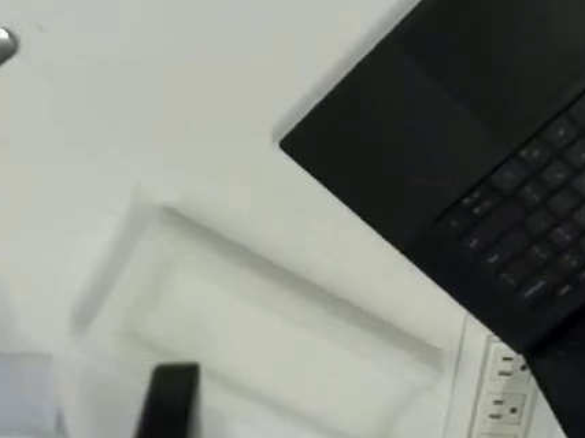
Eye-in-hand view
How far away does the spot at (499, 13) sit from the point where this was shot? around 56.4 cm
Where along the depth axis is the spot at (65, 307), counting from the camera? around 67.7 cm
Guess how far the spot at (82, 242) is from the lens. around 65.3 cm
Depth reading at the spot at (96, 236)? around 64.9 cm
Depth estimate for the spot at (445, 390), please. around 69.4 cm
